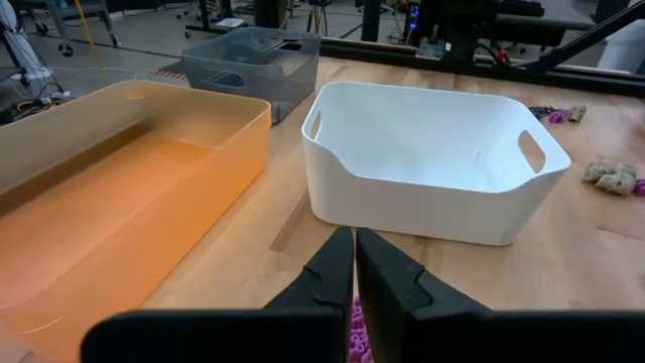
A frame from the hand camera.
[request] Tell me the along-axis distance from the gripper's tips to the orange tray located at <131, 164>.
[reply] About 23 centimetres
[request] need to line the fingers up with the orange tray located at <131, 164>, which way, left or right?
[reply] Left
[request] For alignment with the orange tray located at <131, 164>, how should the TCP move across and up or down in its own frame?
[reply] Left by 22 centimetres, down by 4 centimetres
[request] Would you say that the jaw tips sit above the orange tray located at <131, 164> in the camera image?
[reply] No
